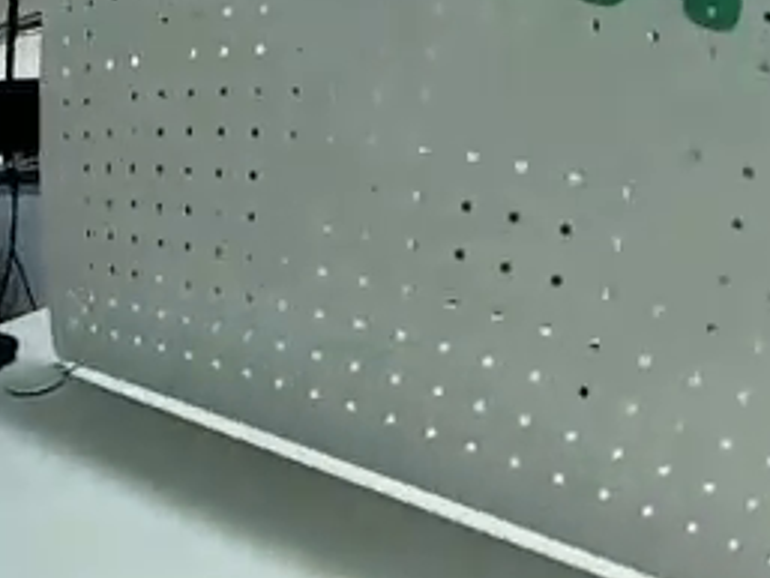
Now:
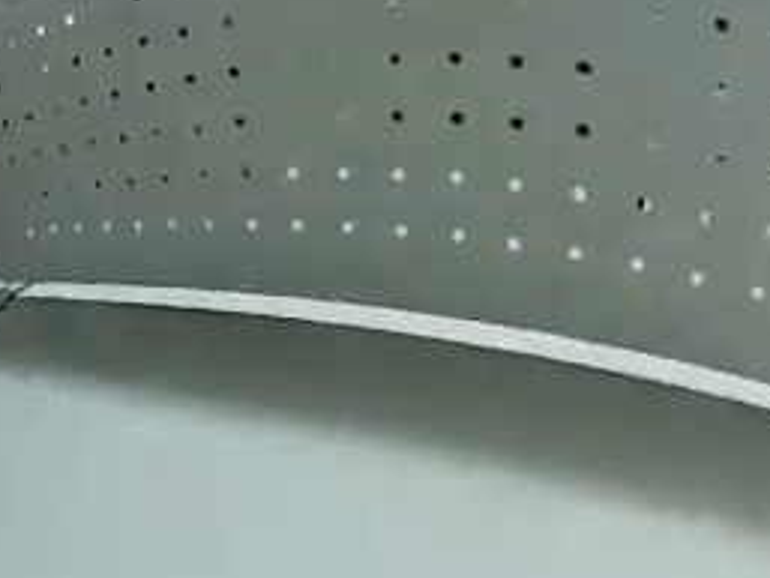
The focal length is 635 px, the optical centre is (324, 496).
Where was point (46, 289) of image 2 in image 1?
[96, 376]
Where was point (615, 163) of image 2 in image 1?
[553, 402]
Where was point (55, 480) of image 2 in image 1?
[106, 567]
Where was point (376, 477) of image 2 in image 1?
out of view
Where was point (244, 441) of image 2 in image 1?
[246, 565]
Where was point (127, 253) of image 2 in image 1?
[173, 372]
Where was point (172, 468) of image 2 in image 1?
[193, 576]
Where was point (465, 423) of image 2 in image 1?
out of view
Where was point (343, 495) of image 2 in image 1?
out of view
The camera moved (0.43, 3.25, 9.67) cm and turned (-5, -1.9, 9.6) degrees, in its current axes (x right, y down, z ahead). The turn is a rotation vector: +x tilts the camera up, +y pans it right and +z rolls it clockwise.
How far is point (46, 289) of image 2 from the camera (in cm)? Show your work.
Same point in image 1: (96, 376)
Lens distortion: too large to triangulate
Estimated depth ≈ 40.7 cm
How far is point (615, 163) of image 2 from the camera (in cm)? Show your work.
Same point in image 1: (553, 402)
Lens distortion: too large to triangulate
Estimated depth ≈ 19.7 cm
